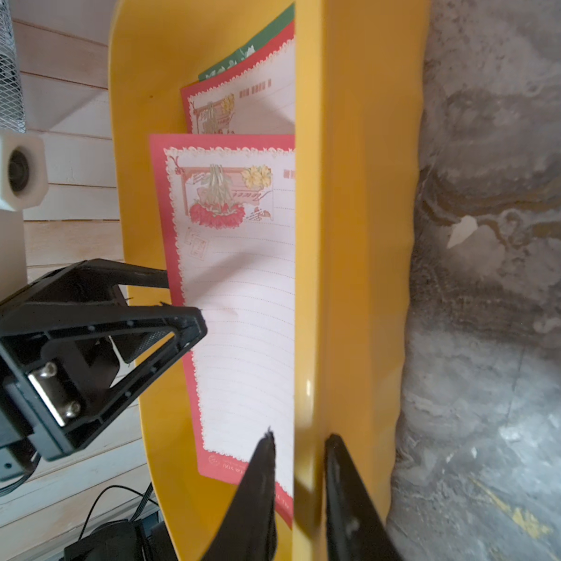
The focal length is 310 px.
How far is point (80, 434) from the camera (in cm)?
13.7
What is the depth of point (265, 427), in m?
0.174
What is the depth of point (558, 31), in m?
0.088
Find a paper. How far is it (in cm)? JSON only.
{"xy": [224, 180], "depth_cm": 15.4}
